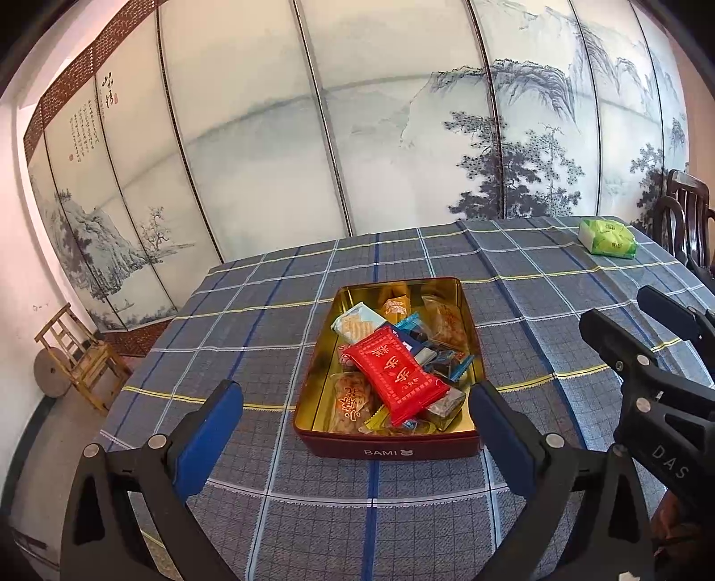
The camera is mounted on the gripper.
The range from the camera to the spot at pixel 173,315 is 48.4 inches.
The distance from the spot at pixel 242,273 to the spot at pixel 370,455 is 23.0 inches.
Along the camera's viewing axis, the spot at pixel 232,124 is 25.7 inches out.
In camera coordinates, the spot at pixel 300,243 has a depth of 35.0 inches.
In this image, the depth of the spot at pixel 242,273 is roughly 26.4 inches.
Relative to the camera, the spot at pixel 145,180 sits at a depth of 30.6 inches.
